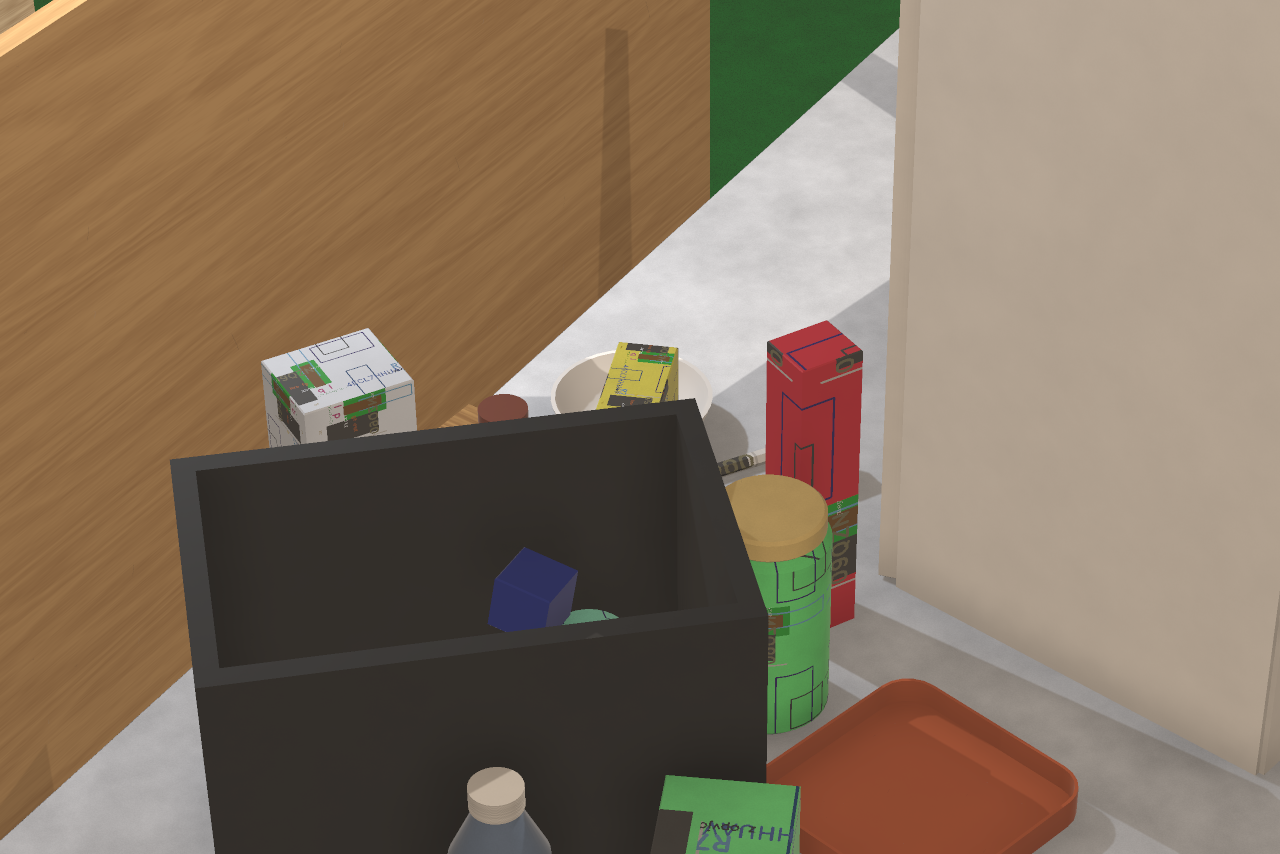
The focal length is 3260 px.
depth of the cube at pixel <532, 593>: 1.83 m
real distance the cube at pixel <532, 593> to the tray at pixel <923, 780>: 0.27 m
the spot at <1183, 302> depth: 1.80 m
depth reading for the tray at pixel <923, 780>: 1.92 m
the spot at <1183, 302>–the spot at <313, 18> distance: 0.90 m
